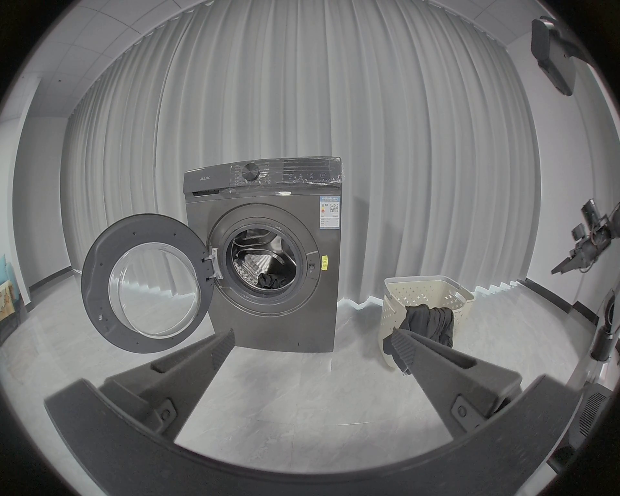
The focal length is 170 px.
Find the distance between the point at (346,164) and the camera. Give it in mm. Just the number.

906

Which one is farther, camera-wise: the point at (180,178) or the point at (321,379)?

point at (180,178)

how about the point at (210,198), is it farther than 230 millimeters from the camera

Yes.

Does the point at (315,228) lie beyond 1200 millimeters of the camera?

No.

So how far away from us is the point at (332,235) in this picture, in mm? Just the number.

570

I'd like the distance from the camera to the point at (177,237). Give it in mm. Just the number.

459

